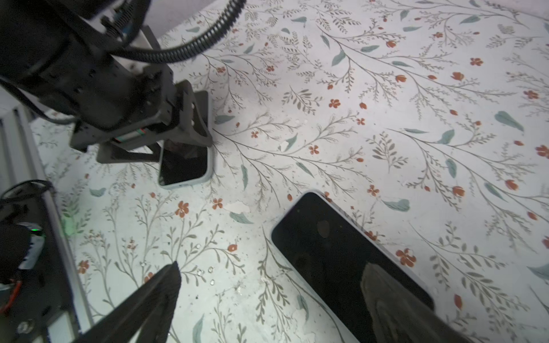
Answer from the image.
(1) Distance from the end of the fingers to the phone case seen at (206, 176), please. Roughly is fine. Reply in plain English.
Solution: Distance is 18 cm.
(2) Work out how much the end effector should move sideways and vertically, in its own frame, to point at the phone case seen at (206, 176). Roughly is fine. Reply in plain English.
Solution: Move 9 cm to the left and 3 cm down.
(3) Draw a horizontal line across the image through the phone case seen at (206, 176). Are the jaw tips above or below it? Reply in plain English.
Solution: In the image, the jaw tips are below the phone case seen at (206, 176).
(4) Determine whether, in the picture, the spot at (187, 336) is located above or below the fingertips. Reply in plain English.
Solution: The spot at (187, 336) appears below the fingertips in the picture.
